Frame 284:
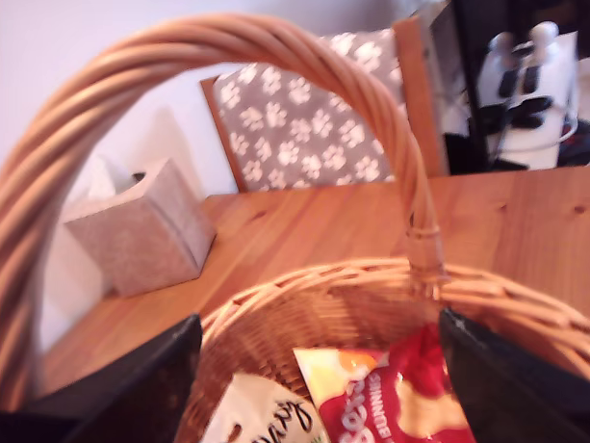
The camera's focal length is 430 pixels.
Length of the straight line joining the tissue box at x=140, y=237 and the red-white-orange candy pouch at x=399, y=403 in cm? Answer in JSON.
{"answer_cm": 38.5}
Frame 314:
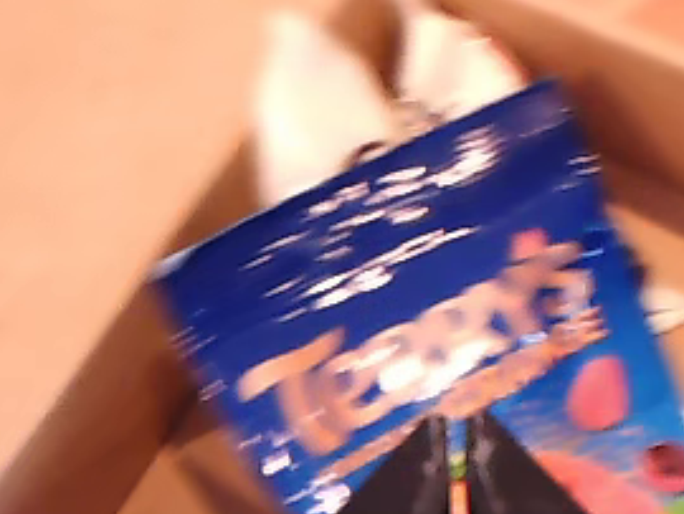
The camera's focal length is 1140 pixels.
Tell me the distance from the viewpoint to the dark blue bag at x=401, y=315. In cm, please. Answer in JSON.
{"answer_cm": 27.3}
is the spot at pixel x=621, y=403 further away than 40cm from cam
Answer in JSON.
{"answer": false}
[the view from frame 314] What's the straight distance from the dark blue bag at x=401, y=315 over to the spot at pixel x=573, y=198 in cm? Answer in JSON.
{"answer_cm": 5.1}
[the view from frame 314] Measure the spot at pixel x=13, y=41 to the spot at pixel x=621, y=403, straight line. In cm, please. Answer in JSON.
{"answer_cm": 17.3}
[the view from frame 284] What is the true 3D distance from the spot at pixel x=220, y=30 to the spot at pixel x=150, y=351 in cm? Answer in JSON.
{"answer_cm": 8.3}
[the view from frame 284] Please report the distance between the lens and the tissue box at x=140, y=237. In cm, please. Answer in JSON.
{"answer_cm": 50.4}
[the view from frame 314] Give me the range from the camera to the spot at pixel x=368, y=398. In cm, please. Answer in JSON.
{"answer_cm": 27.1}
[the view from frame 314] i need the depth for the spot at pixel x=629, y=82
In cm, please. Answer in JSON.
{"answer_cm": 29.7}
